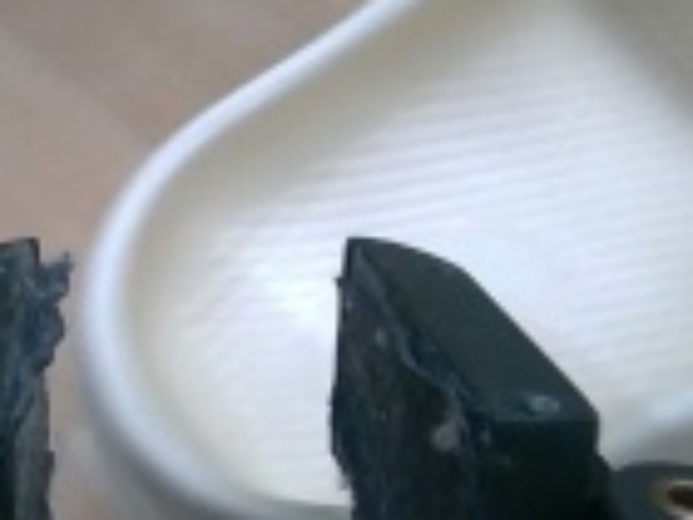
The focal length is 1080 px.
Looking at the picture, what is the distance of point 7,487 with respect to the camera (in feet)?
0.23

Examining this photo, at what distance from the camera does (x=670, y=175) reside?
0.667 ft

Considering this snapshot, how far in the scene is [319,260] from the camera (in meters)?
0.18

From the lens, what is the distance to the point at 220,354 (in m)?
0.17

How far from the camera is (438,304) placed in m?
0.09

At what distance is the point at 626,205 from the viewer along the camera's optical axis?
19.7cm

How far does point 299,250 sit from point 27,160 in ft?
0.23

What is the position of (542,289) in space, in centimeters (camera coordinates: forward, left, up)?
(18.6, -3.0, -0.5)

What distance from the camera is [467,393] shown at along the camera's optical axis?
80 millimetres

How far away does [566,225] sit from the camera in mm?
193

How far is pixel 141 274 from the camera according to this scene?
17.3 centimetres

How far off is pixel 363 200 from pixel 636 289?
4.6cm

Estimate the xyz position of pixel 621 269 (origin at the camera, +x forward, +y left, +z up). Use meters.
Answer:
(0.190, -0.043, -0.002)

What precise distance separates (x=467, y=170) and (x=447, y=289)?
4.05 inches

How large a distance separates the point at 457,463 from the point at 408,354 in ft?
0.04

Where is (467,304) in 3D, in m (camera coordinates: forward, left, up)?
(0.094, -0.009, -0.004)
